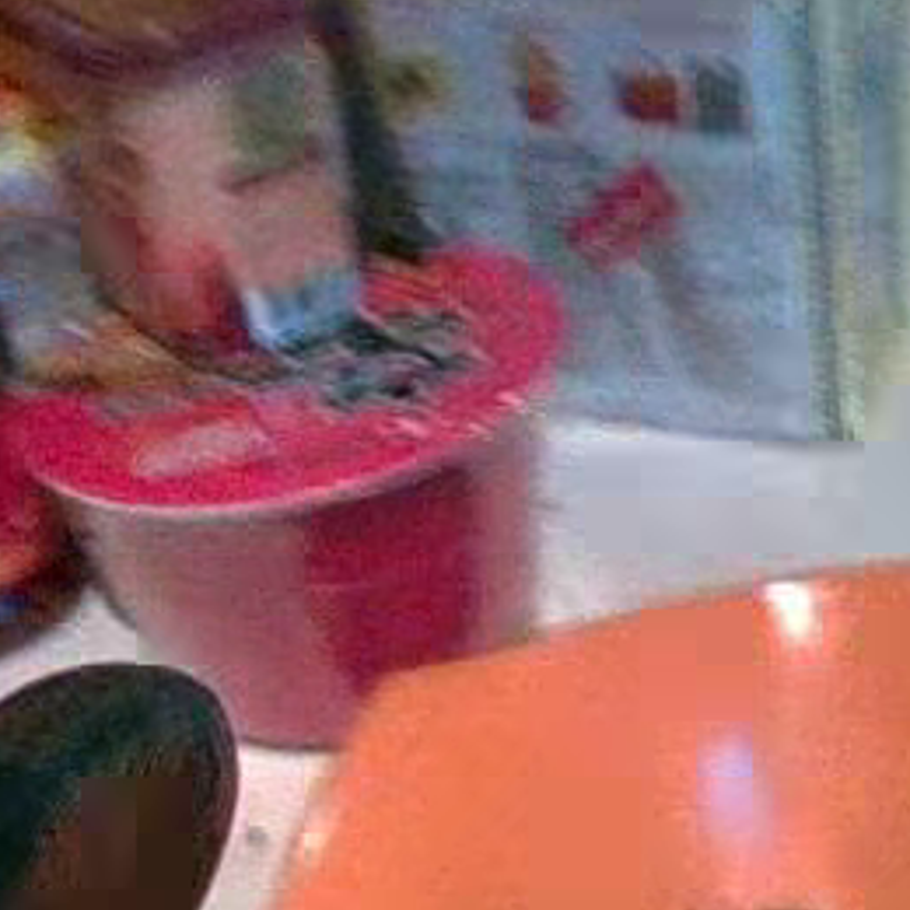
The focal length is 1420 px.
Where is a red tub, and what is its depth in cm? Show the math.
Location: (306, 537)
Edge pixels: (111, 594), (536, 441)
Span in the image = √((536 − 111)² + (594 − 441)²) = 452 px
Real span ≈ 10.8 cm
Distance = focal length × real span / span in the image = 1420 × 10.8 / 452 = 33.9 cm
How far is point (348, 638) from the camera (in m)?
0.333
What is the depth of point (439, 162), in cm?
41.2
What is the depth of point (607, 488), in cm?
43.7
